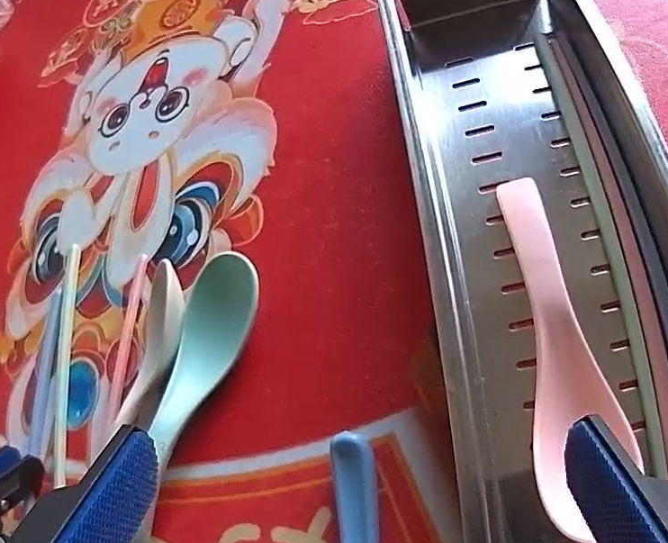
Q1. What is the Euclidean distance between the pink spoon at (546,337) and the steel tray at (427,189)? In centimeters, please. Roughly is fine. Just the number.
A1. 7

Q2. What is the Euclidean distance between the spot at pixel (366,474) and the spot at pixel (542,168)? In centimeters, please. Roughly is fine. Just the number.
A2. 15

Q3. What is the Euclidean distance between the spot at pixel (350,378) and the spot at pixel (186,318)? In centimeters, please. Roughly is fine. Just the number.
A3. 8

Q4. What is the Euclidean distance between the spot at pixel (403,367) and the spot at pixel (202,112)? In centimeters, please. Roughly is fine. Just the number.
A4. 21

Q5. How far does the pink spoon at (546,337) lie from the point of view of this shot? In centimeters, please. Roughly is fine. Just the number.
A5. 19

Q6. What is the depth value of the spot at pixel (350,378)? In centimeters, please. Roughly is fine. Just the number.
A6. 23

